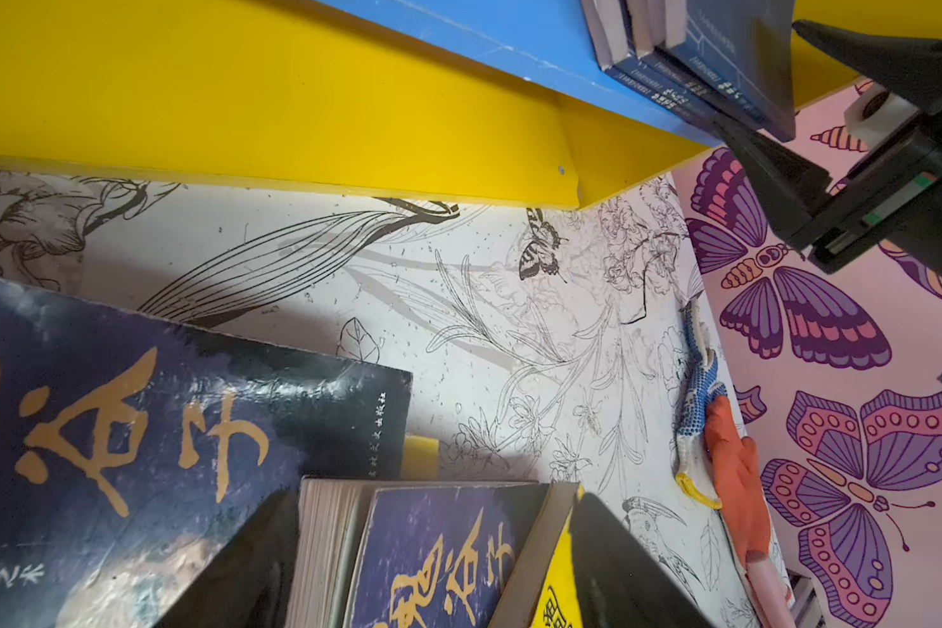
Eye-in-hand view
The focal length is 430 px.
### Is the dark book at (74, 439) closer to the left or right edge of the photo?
Left.

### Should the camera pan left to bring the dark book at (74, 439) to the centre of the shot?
Yes.

